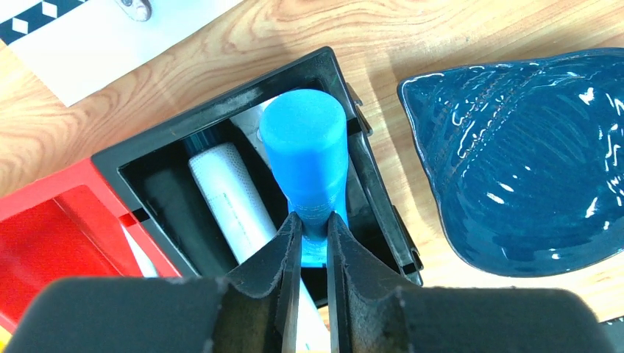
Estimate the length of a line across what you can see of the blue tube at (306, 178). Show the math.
True span ~ 2.5 cm
Opposite edges: (280, 187), (348, 165)
Span in the image = sqrt((348 - 280)**2 + (187 - 165)**2) = 71 px
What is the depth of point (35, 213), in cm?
21.1
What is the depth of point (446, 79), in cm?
17.9
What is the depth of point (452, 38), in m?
0.197
